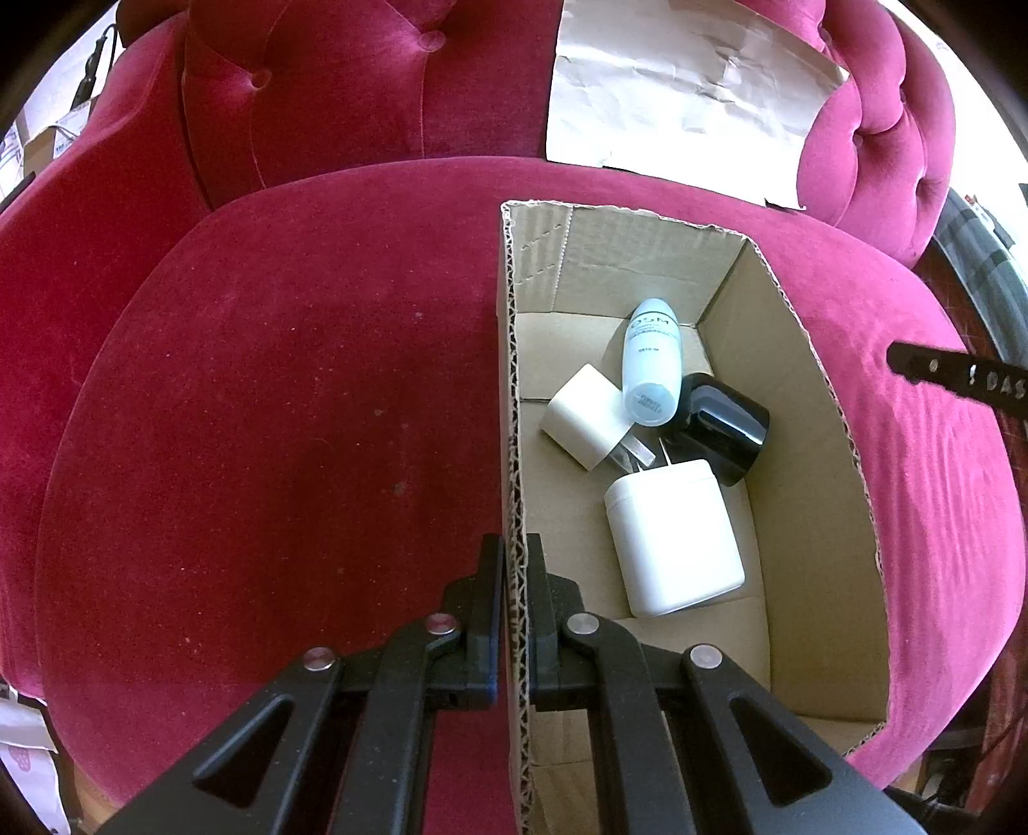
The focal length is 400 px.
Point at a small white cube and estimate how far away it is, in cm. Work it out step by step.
Location: (586, 424)
Edge pixels: (561, 447), (615, 387)
Span in the image = √((615 − 561)² + (447 − 387)²) = 81 px
True span ≈ 3.0 cm
Depth = focal length × true span ÷ span in the image = 400 × 3.0 ÷ 81 = 14.8 cm
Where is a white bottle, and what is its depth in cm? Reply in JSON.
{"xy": [651, 363], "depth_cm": 13.1}
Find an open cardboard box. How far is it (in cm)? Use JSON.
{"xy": [513, 386], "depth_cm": 9.8}
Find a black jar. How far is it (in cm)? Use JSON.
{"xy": [723, 428], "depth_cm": 13.7}
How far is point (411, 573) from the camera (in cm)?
13.9
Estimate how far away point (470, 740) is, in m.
0.111
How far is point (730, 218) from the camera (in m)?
0.273
